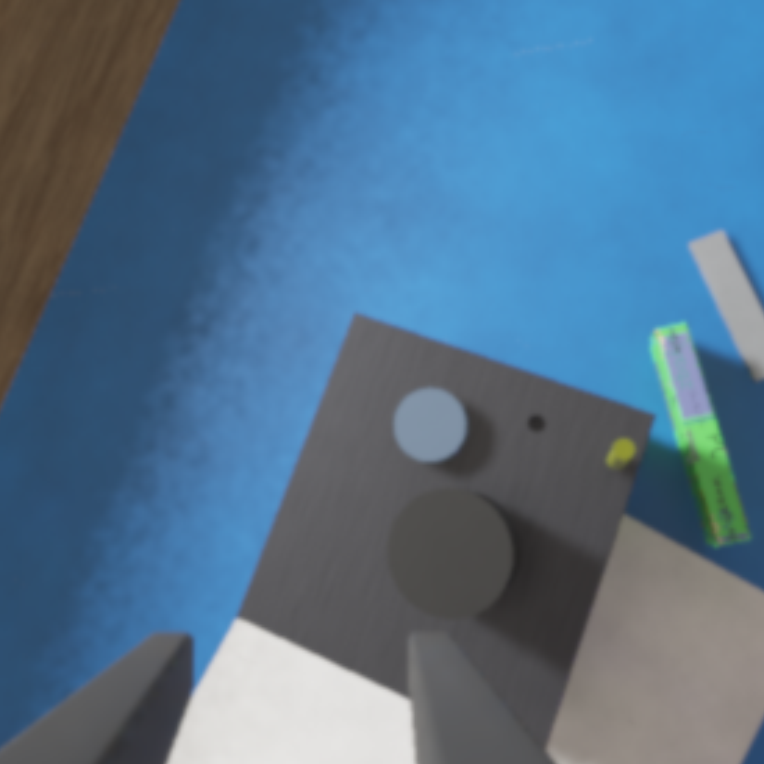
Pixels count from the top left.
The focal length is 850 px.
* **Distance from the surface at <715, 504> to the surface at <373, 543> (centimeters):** 14.2
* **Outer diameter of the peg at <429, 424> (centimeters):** 2.9
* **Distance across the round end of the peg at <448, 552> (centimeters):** 4.3
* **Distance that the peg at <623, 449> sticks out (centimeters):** 6.2
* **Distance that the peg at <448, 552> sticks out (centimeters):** 4.3
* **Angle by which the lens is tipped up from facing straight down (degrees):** 15
